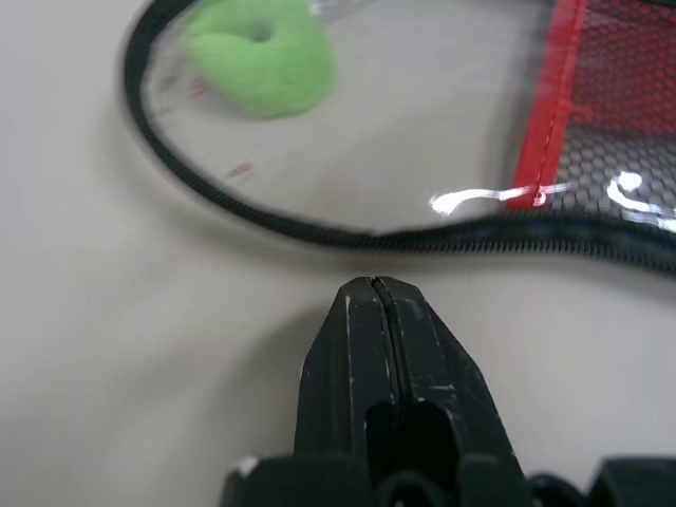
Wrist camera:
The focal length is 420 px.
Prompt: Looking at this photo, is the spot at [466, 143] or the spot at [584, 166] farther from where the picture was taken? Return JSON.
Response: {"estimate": "spot at [466, 143]"}

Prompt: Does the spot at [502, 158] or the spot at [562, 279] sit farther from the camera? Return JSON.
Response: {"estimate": "spot at [502, 158]"}

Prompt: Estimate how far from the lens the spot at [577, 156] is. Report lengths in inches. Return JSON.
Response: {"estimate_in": 4.5}

